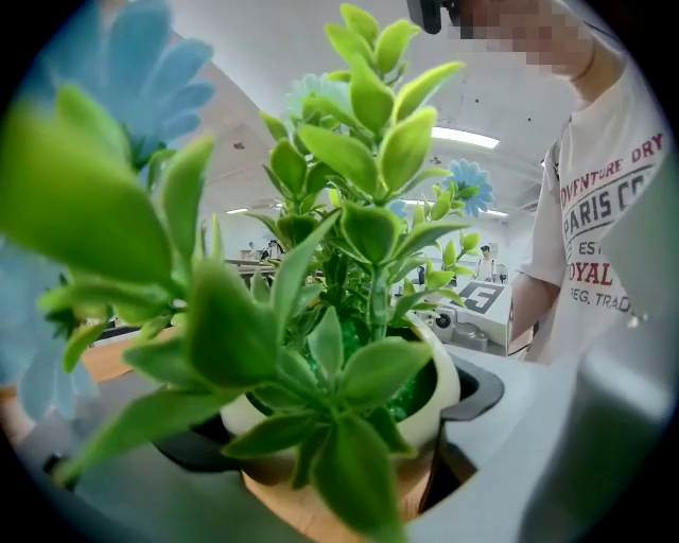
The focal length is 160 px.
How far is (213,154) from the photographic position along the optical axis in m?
2.36
